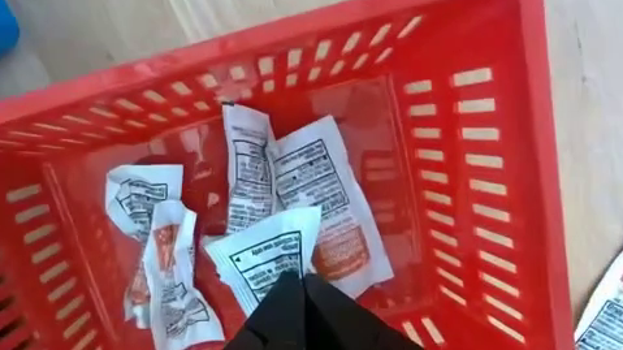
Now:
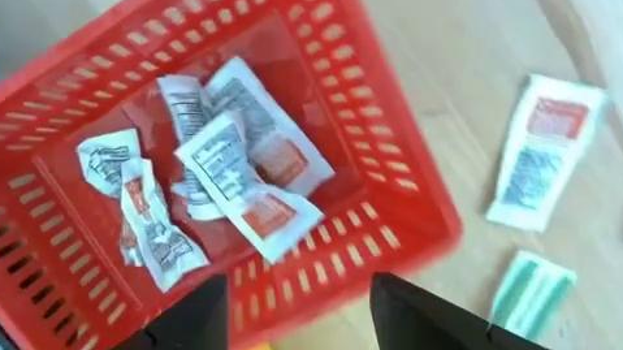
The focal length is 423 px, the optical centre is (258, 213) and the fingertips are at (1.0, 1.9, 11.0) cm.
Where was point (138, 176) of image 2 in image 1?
[172, 224]
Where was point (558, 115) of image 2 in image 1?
out of view
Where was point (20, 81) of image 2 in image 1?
[74, 93]
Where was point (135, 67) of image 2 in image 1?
[211, 98]
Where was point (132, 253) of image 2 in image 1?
[137, 310]
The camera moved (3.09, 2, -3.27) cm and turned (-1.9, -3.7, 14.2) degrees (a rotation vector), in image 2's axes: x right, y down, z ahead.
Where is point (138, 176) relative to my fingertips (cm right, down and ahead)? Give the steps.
Match in image 1: (172, 224)
Lens distortion: small
Corrected for the turn = (172, 224) rotated by (1.9, 3.7, -14.2) degrees = (203, 227)
Parallax in x = 203 - 138 = 65 px
Pixels from centre = 203 - 258 = -55 px
Depth = (focal length * move right - pixels from centre * move ahead) / parallax = (423 * 3.09 - (-55) * (-3.27)) / 65 = (1307.07 - 179.85) / 65 = 1127.22 / 65 = 17.3 cm
Right of the camera = (x - centre x) * depth / focal length = (138 - 258) * 17.3 / 423 = -4.9 cm
Down from the camera = (y - centre y) * depth / focal length = (176 - 213) * 17.3 / 423 = -1.5 cm
From the fingertips = (right, down, depth) - fingertips = (-4.9, -1.5, 17.3) - (1.0, 1.9, 11.0) = (-5.9, -3.4, 6.3) cm
Is that point where the fingertips would close? no
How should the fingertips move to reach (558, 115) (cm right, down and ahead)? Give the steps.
Match in image 1: out of view, so can't triangulate
Depth ≈ 17.4 cm
Right of the camera ≈ 12.5 cm
Down from the camera ≈ -4.1 cm
From the fingertips = (right, down, depth) - fingertips = (12.5, -4.1, 17.4) - (1.0, 1.9, 11.0) = (11.5, -6.0, 6.4) cm
Is that point where the fingertips would close? no
